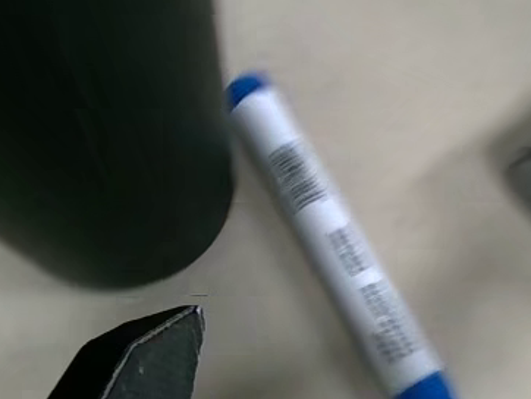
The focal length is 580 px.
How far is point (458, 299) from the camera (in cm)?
15.4
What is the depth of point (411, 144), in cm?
17.2
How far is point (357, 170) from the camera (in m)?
0.166
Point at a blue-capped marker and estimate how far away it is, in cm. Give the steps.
Position in the image: (354, 294)
Opposite edges: (337, 308), (388, 278)
Span in pixels = √((388 − 337)² + (308 − 278)²) = 59 px
Actual span ≈ 1.5 cm
Distance from the camera = focal length × actual span / span in pixels = 580 × 1.5 / 59 = 14.7 cm
